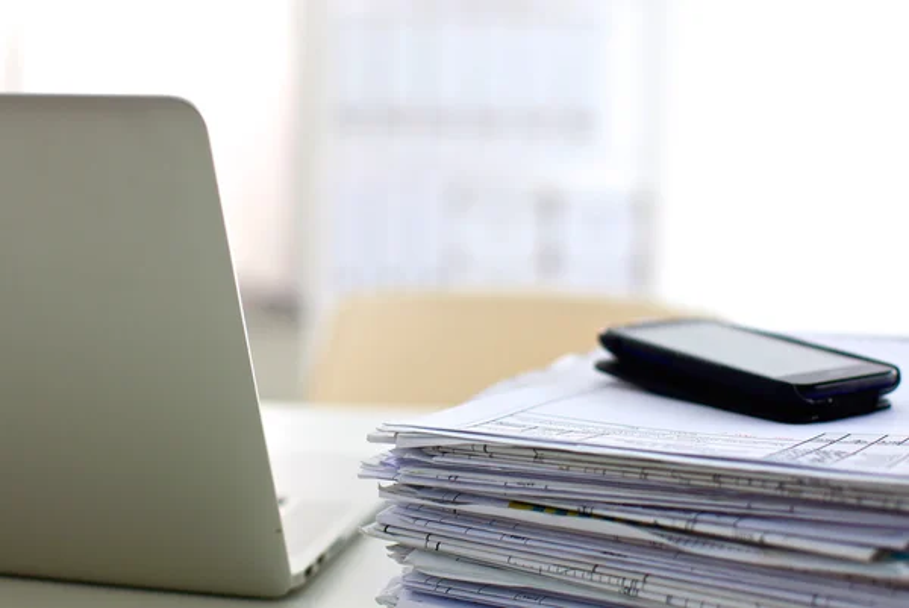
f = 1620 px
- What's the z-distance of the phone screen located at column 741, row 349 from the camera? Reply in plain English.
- I'd estimate 622 millimeters.
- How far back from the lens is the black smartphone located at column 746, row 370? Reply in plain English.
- Depth: 573 millimeters.
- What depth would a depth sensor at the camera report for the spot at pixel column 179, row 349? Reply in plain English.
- 539 millimeters or so.
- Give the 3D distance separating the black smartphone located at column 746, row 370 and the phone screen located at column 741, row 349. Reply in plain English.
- 50 millimeters
